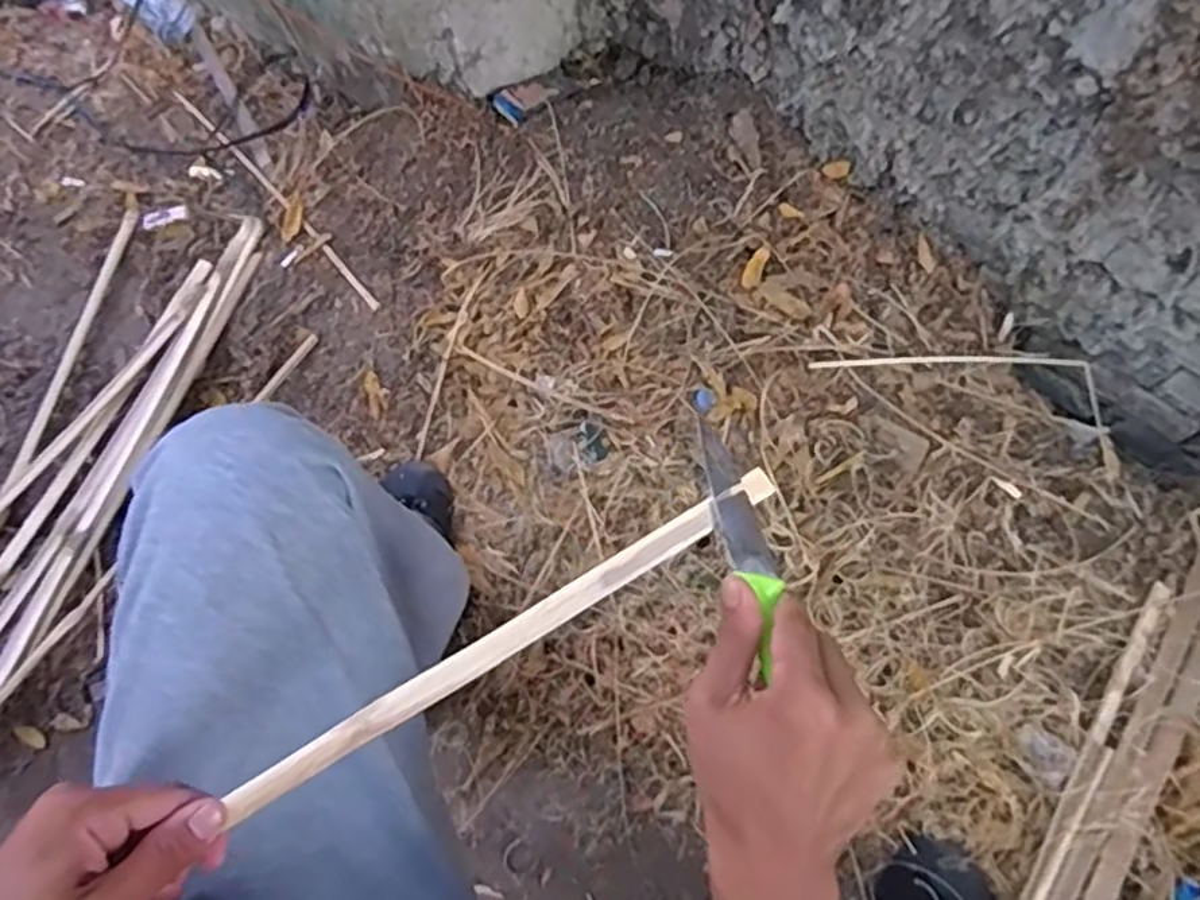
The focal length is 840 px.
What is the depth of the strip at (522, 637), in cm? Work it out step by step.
Opposite edges: (226, 811), (770, 477)
Actual size: about 30.8 cm
Size in pixels = sqrt((770 - 226)^2 + (811 - 477)^2) = 638 px
Depth = focal length * actual size / size in pixels = 840 * 30.8 / 638 = 40.6 cm
